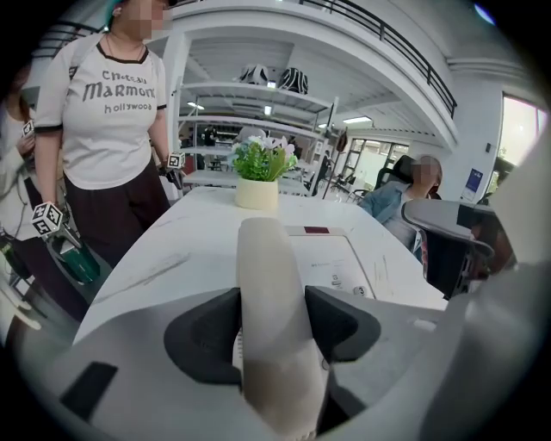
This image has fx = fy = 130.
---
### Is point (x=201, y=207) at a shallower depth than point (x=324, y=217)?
yes

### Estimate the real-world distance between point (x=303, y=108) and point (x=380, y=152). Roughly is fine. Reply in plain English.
Straight-line distance, point (x=303, y=108) to point (x=380, y=152): 394 cm.

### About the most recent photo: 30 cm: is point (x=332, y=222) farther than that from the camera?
yes

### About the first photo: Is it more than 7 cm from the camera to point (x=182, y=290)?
yes

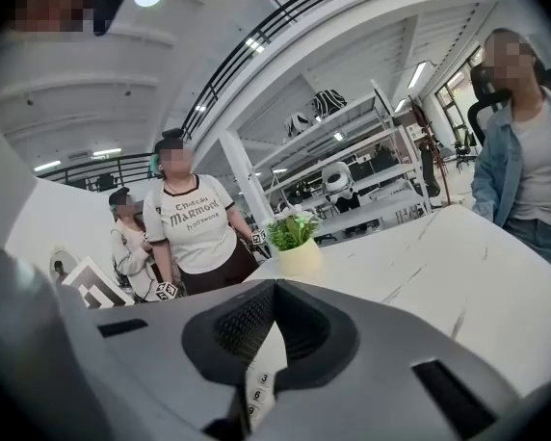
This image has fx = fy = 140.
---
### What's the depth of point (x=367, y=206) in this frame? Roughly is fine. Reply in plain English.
Point (x=367, y=206) has a depth from the camera of 187 cm.

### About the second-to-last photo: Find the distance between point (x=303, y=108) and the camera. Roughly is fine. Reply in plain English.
The estimated depth of point (x=303, y=108) from the camera is 158 cm.

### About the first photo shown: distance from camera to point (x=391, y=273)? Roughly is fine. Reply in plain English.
As far as I can tell, point (x=391, y=273) is 21 cm from the camera.

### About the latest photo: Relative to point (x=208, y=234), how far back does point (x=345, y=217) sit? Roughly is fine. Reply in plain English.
Taking point (x=208, y=234) as the reference, point (x=345, y=217) is farther away by 130 cm.

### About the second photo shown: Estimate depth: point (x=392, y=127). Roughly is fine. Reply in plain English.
Measured from the camera, point (x=392, y=127) is 101 cm away.

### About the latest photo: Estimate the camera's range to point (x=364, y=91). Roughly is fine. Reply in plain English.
The estimated depth of point (x=364, y=91) from the camera is 220 cm.

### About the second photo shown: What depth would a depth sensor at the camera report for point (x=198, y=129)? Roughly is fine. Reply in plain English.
The z-distance from the camera to point (x=198, y=129) is 219 cm.

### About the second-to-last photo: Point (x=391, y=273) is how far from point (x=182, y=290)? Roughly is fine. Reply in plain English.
The vector from point (x=182, y=290) to point (x=391, y=273) has a length of 38 cm.

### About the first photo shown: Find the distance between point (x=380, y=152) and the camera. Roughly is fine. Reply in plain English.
The z-distance from the camera to point (x=380, y=152) is 352 cm.

